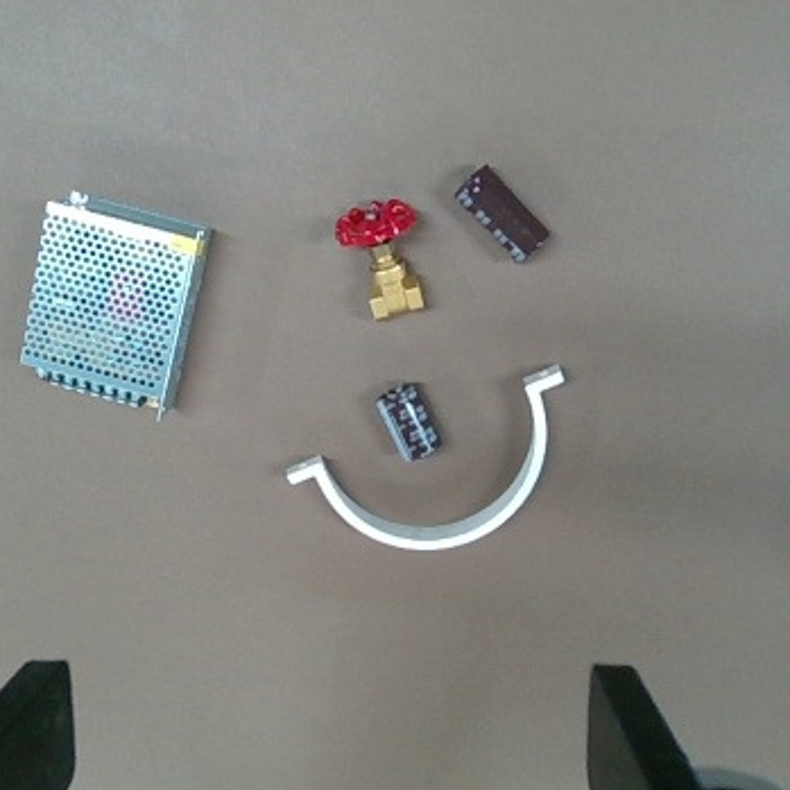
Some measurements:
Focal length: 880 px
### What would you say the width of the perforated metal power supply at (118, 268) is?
10cm.

